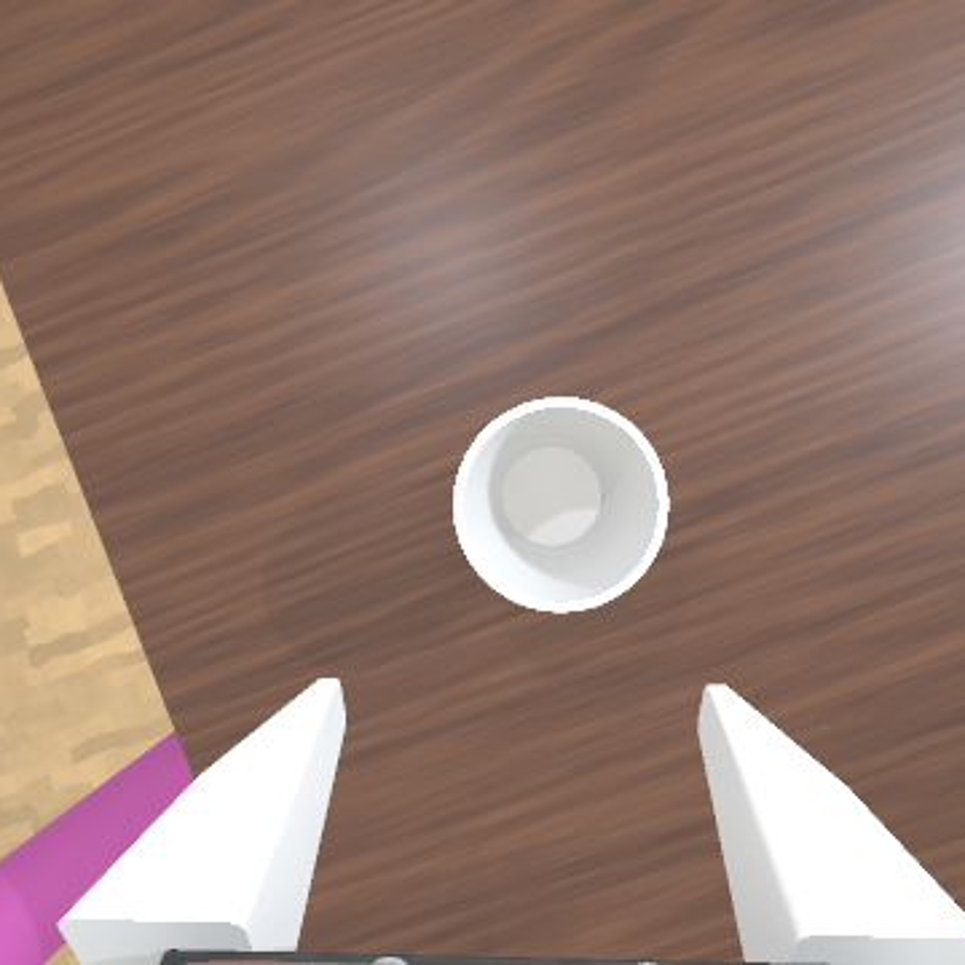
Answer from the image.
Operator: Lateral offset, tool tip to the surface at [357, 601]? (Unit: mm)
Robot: 71 millimeters left, approximately.
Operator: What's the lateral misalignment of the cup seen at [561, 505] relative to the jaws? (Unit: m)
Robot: Best guess: 0.016 meters right.
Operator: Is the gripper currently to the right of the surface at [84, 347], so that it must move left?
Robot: Yes
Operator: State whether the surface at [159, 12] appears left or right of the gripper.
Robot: Pretty sure it's left.
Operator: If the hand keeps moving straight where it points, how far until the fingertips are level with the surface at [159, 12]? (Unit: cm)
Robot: About 25.9 centimeters.
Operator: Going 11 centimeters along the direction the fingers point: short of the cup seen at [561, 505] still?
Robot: Yes
